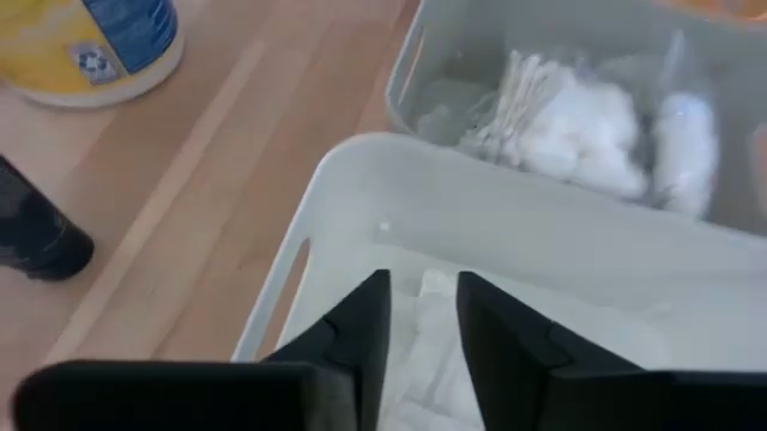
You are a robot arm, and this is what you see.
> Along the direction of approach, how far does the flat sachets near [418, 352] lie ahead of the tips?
4.9cm or so.
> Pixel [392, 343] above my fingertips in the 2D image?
No.
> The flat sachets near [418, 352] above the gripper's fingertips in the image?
No.
